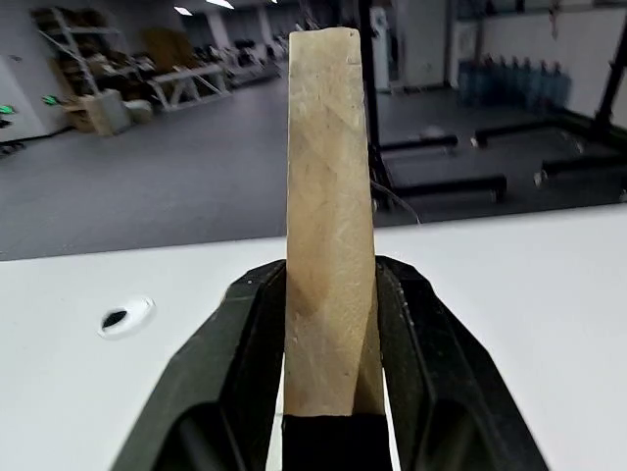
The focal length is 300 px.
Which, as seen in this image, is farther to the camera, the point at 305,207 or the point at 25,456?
the point at 25,456

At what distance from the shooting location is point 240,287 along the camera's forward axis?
0.075 metres

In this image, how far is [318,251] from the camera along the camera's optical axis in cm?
9.1

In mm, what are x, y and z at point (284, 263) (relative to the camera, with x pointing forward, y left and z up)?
(92, 12, -4)

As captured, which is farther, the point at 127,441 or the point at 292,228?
the point at 292,228

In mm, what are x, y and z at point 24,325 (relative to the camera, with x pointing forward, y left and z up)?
(350, 356, -89)

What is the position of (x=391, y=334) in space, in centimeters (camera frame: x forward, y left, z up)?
(7.2, -1.6, -2.0)

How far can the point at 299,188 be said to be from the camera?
9.8cm

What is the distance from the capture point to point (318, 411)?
0.079 metres

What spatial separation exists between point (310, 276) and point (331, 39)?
0.091 meters

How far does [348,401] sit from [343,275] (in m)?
0.034

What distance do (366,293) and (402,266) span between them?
13 mm

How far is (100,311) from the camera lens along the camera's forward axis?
358 mm

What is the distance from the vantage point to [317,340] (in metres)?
0.084

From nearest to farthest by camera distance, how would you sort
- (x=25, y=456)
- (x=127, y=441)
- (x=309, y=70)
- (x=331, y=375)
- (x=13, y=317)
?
(x=127, y=441) → (x=331, y=375) → (x=309, y=70) → (x=25, y=456) → (x=13, y=317)

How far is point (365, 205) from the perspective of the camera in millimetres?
95

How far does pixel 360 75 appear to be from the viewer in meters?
0.109

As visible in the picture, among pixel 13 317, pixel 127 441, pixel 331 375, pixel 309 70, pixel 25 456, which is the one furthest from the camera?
pixel 13 317

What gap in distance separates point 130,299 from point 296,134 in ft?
1.200

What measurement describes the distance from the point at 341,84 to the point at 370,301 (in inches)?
3.08

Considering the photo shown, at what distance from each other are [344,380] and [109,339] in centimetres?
34.2

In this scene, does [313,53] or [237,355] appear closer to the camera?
[237,355]

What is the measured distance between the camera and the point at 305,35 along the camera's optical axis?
0.114 meters
